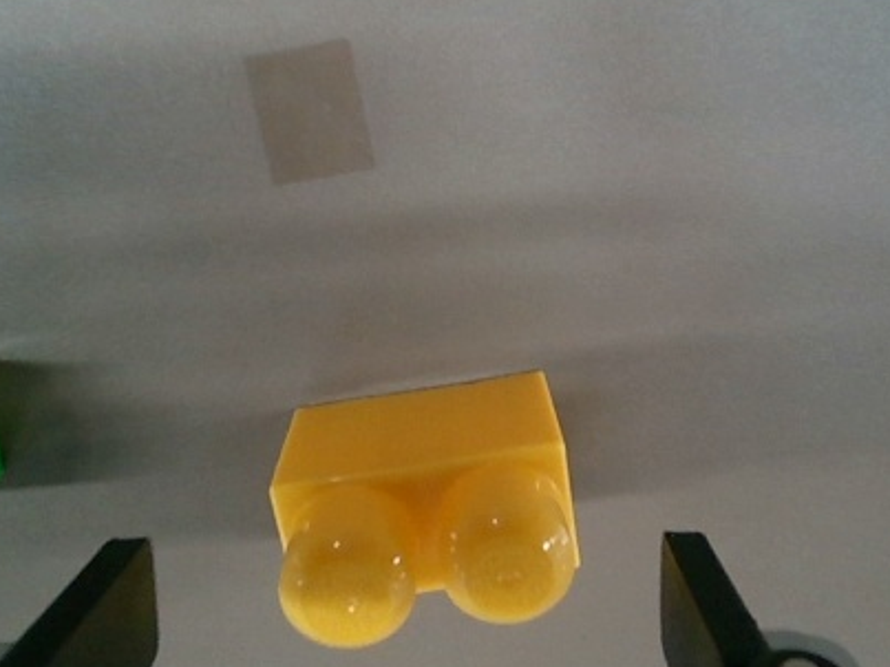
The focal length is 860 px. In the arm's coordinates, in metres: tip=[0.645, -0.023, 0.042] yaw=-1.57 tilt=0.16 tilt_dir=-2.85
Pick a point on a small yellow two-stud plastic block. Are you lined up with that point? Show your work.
Small yellow two-stud plastic block: pixel (431, 489)
Spot straight below the gripper: (413, 498)
Error right in the image ≈ 0.004 m
Error up in the image ≈ 0.001 m
Image right, in the arm's axes = (cos(yaw), sin(yaw)) = (cos(-1.57), sin(-1.57)) = (0.001, -1.000)
Image up, in the arm's axes = (-sin(yaw), cos(yaw)) = (1.000, 0.001)
Move = error right × image right + error up × image up = 0.004 × (0.001, -1.000) + 0.001 × (1.000, 0.001) = (0.001, -0.004) m
Target = tip + move = (0.645, -0.023) + (0.001, -0.004) = (0.646, -0.027) m
Length of the move = √(0.001² + (-0.004)²) = 0.004 m
Lined up (within 0.02 m)? 0.004 < 0.02, so yes
